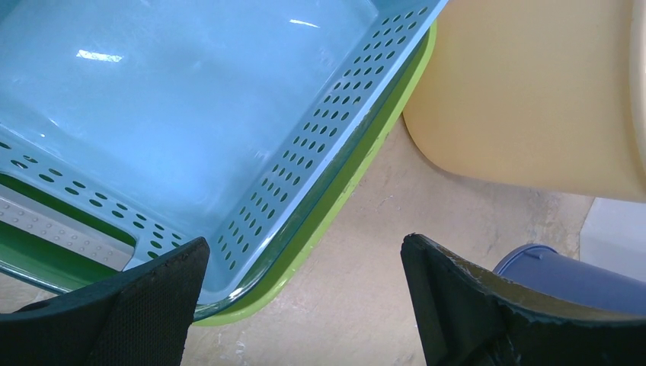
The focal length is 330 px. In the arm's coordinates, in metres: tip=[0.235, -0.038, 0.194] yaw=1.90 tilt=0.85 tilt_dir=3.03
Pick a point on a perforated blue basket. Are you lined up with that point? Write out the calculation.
Perforated blue basket: pixel (184, 106)
Going straight down, the gripper lands at: (245, 203)
Offset right in the image ≈ -0.043 m
Offset up in the image ≈ 0.078 m
Image right, in the arm's axes = (cos(yaw), sin(yaw)) = (cos(1.90), sin(1.90)) = (-0.323, 0.946)
Image up, in the arm's axes = (-sin(yaw), cos(yaw)) = (-0.946, -0.323)
Move = offset right · image right + offset up · image up = -0.043 · (-0.323, 0.946) + 0.078 · (-0.946, -0.323) = (-0.060, -0.066) m
Goal = tip + move = (0.235, -0.038) + (-0.060, -0.066) = (0.175, -0.104) m
Length of the move = √((-0.060)² + (-0.066)²) = 0.089 m
Lined up (within 0.02 m)? 0.089 ≥ 0.02, so no
